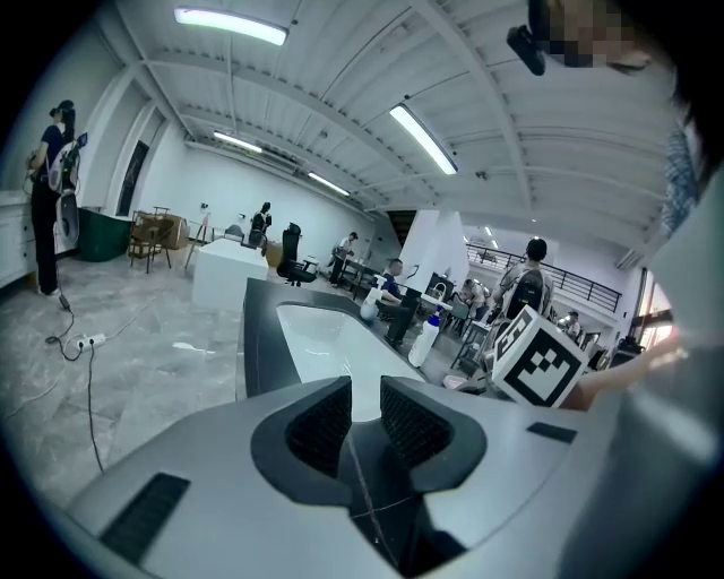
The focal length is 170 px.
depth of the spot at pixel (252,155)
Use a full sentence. The spot at pixel (252,155) is at a depth of 3.07 meters.
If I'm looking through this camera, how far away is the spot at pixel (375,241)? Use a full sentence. Relative to the camera, the spot at pixel (375,241) sits at a depth of 4.74 meters.
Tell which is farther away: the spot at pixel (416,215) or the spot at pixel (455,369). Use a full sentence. In this photo, of the spot at pixel (416,215) and the spot at pixel (455,369), the more distant one is the spot at pixel (416,215).
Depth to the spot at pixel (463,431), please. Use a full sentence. In camera coordinates, the spot at pixel (463,431) has a depth of 0.05 meters.
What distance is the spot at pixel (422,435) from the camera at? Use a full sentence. The distance from the camera to the spot at pixel (422,435) is 0.06 meters.
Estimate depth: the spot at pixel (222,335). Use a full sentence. From the lens, the spot at pixel (222,335) is about 1.21 meters away.
